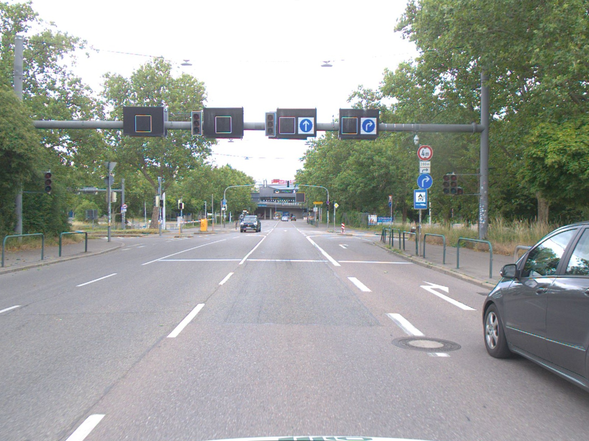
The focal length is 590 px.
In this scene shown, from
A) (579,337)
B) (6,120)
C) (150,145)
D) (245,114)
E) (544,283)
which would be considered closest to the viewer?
(579,337)

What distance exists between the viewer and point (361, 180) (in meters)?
74.4

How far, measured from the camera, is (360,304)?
10.7 meters

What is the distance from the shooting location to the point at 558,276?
567 centimetres

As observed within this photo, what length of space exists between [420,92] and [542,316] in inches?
1153

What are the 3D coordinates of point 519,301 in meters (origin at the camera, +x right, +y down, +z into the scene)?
(2.34, 0.80, 6.17)

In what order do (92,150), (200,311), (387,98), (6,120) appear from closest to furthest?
(200,311) → (6,120) → (92,150) → (387,98)

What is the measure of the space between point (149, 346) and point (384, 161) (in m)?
66.3

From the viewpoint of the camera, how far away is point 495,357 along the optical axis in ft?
21.8

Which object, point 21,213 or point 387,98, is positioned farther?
point 387,98

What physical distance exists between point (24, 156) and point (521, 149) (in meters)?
18.7

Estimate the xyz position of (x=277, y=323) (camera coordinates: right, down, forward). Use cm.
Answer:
(-25, 141, 853)

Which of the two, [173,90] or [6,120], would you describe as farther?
[173,90]

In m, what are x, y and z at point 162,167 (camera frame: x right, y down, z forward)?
(-13.47, -5.21, 60.39)

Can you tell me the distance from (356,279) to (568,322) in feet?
32.8

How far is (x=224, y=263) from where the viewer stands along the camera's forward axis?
19600 mm

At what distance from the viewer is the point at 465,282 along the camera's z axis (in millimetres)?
15066

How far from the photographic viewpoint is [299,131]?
26695 millimetres

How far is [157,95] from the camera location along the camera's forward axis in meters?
56.1

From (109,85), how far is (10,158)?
1455 inches

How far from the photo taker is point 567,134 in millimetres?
18501

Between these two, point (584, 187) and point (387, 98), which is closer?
point (584, 187)

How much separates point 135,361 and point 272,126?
2100 centimetres
